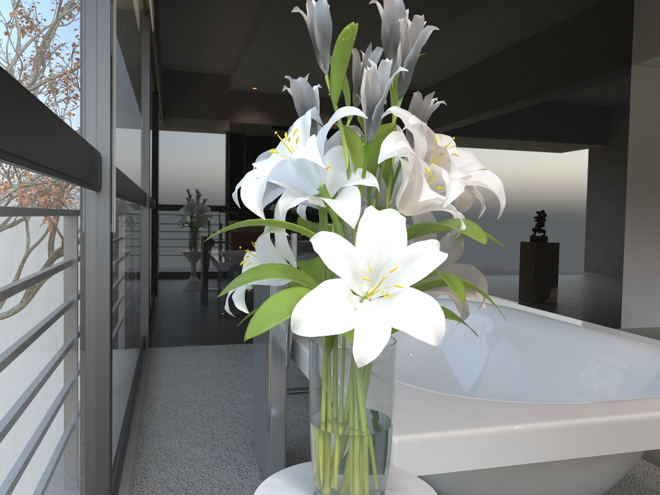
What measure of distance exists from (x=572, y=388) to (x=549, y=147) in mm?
3057

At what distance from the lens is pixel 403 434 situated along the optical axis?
1145 mm

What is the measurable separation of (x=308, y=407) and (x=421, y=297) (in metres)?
2.21

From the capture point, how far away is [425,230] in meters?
0.94

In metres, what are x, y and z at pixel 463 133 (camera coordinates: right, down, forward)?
(1.07, -0.87, 4.58)

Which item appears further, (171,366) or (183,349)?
(183,349)

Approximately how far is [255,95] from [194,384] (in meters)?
2.09

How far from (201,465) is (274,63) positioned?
2930 millimetres

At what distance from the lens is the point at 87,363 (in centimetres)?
174

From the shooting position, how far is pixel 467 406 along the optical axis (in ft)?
4.35

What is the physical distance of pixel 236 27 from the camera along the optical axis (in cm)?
406

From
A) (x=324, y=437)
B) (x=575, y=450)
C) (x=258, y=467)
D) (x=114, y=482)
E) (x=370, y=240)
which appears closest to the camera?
(x=370, y=240)

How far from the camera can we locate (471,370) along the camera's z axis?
2.81m

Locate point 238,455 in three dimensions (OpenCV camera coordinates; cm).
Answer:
(-36, 84, 224)

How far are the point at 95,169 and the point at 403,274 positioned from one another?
83 centimetres

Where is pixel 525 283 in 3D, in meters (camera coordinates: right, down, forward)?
(1.64, 0.35, 4.79)

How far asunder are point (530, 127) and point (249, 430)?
350 centimetres

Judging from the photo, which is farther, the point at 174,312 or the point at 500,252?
the point at 500,252

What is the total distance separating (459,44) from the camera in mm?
4531

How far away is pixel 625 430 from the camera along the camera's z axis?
1.28 metres

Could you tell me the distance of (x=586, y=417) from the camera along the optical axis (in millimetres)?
1263

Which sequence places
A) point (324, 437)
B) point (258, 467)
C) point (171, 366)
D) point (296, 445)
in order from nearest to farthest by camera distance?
point (324, 437) < point (258, 467) < point (296, 445) < point (171, 366)

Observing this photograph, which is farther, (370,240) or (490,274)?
(490,274)
